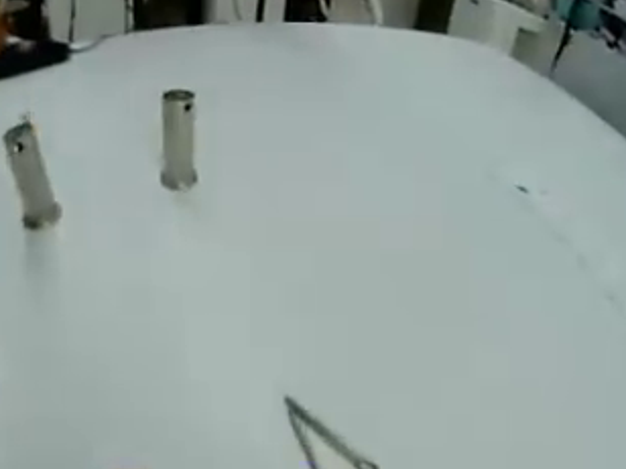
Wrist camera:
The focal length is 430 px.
[request] pixel column 5, row 31 further than 50 in from cam
Return a boolean.
[reply] False
[request] Between pixel column 417, row 242 and pixel column 407, row 114, which is further from where the shot was taken?
[reply] Pixel column 407, row 114
[request] what's the gap in depth from pixel column 557, row 325 to pixel column 84, row 108
Report lengths in inches.
[reply] About 3.7 in
[request] How much is the distance from pixel column 557, row 325 to pixel column 503, row 137 (inches)?
[reply] About 11.1 in
[request] What's the z-distance of pixel column 348, row 86 from the camera (inches)?
[reply] About 18.6 in
[request] If I'm looking through this camera, how far away is pixel column 503, row 137 (inches)?
[reply] About 18.4 in
[request] how far apart pixel column 407, row 114 and pixel column 84, row 108
Report lengths in inches.
[reply] About 12.7 in
